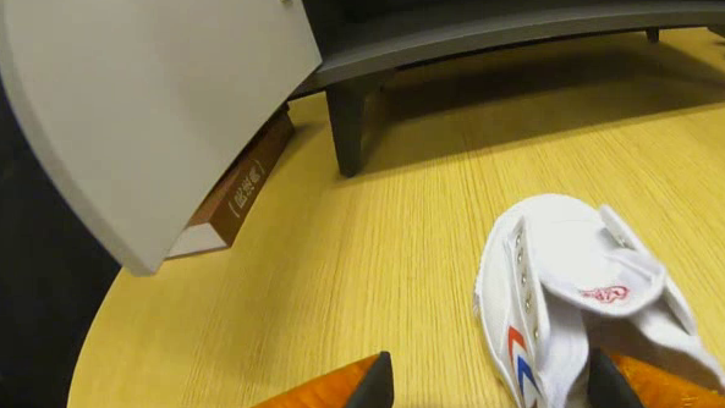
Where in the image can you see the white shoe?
(577, 336)

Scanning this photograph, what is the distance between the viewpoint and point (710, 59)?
33.0 cm

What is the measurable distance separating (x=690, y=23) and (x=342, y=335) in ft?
1.226

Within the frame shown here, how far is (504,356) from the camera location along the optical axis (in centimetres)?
15.0

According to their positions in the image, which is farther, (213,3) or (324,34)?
(324,34)

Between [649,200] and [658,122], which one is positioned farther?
[658,122]

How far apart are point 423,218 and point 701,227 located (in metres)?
0.201

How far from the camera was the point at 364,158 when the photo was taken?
0.402 metres

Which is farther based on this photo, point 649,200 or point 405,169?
point 405,169

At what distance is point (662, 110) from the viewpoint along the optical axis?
0.283 metres

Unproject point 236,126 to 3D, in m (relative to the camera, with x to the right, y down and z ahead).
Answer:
(-0.068, -0.044, 0.195)

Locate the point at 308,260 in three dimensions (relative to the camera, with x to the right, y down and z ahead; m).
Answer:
(-0.044, 0.050, 0.306)

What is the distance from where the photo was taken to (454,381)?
0.182 m

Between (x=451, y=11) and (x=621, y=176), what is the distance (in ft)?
0.837

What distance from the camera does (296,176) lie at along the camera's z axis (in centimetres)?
42.7

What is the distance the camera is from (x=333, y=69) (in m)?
0.287

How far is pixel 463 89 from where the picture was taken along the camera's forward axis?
45.7cm

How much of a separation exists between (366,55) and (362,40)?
0.218ft
